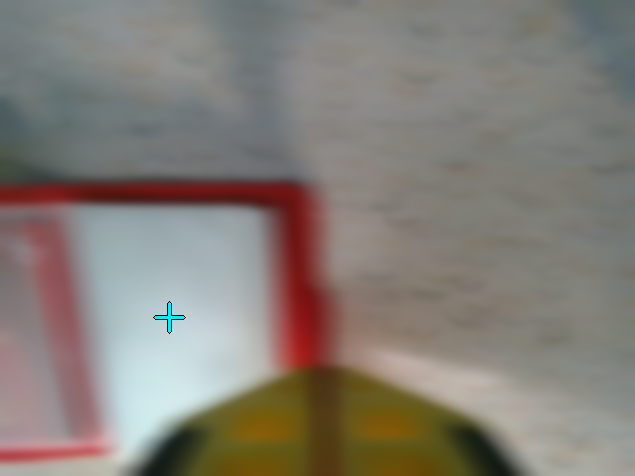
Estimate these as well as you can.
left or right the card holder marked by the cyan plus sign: left
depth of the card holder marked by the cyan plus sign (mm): 120
